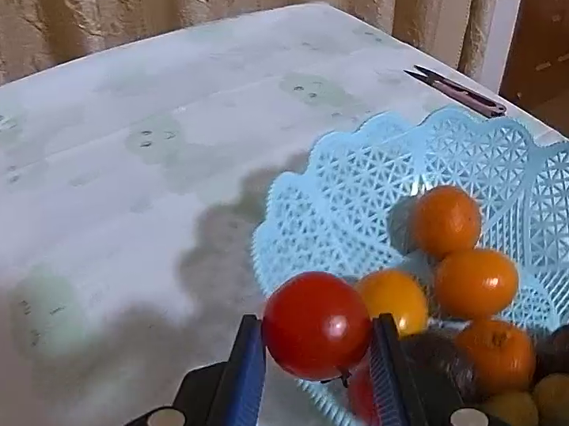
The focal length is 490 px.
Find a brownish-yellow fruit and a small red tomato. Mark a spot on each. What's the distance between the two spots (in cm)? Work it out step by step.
Brownish-yellow fruit: at (561, 398), depth ≈ 16.8 cm
Small red tomato: at (315, 330), depth ≈ 11.2 cm
Offset across the image ≈ 11.0 cm
Depth offset = 16.8 - 11.2 = 5.6 cm
Total distance = √(offset across the image² + depth offset²) = √(11.0² + 5.6²) = 12.3 cm
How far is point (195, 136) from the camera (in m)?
0.346
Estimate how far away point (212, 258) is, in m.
0.263
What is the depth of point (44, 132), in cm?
34.3
